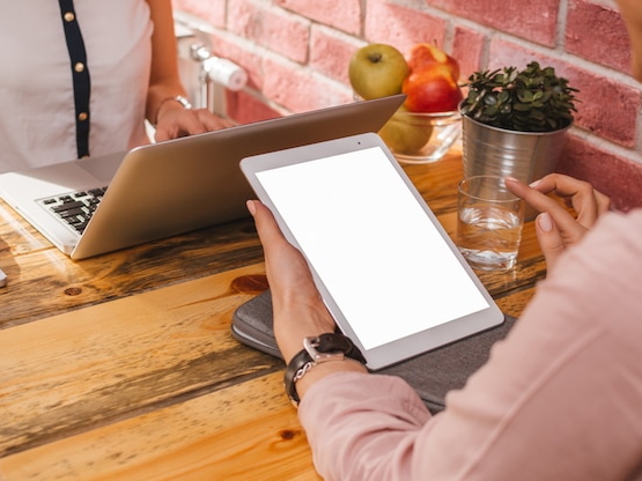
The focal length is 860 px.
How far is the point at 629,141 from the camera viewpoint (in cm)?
126

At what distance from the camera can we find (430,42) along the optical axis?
1.57 m

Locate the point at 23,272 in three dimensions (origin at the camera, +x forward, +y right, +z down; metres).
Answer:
(1.05, -0.36, 0.04)

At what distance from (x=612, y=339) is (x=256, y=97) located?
5.62 ft

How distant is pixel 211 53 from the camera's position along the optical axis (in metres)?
2.20

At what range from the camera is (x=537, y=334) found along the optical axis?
511mm

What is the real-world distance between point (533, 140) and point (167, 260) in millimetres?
524

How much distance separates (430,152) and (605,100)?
0.29 meters

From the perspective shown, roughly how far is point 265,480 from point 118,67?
1.02 metres

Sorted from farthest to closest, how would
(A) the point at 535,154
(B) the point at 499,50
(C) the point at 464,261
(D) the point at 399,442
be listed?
1. (B) the point at 499,50
2. (A) the point at 535,154
3. (C) the point at 464,261
4. (D) the point at 399,442

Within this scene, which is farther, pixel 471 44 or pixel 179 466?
pixel 471 44

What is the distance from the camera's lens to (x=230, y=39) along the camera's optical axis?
7.00 feet

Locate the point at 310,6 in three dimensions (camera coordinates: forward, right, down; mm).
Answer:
(1840, -22, -502)

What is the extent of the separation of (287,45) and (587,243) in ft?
5.01

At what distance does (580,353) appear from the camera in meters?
0.49

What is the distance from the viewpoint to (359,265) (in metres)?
0.95

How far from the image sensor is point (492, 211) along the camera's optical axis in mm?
1090

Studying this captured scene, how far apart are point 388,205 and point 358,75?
1.53 feet

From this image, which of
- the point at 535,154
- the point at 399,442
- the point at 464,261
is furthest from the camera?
the point at 535,154

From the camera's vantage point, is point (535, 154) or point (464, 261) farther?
point (535, 154)

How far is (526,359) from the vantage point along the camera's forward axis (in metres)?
0.51

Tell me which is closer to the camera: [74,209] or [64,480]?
[64,480]

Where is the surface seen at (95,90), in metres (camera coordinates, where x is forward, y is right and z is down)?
(1.55, -0.41, -0.27)
